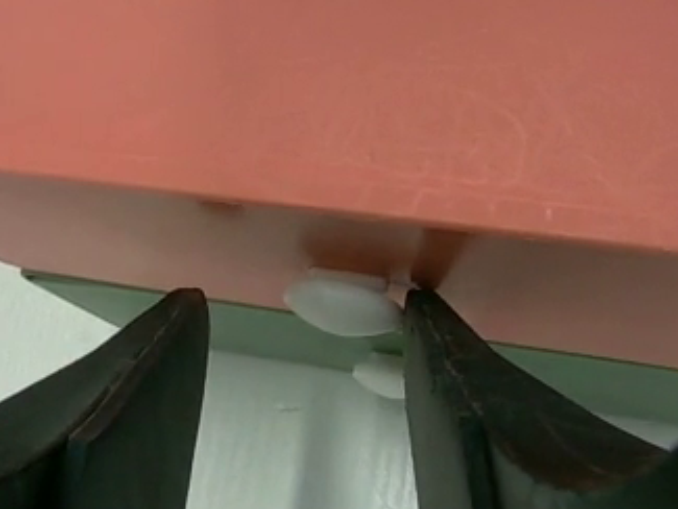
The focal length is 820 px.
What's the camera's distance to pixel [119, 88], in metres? 0.13 m
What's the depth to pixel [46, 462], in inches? 3 in
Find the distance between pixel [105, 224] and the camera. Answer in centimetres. 14 cm
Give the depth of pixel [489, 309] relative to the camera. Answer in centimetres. 15 cm
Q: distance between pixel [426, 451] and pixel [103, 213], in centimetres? 7 cm
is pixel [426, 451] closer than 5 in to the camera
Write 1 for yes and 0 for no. 1
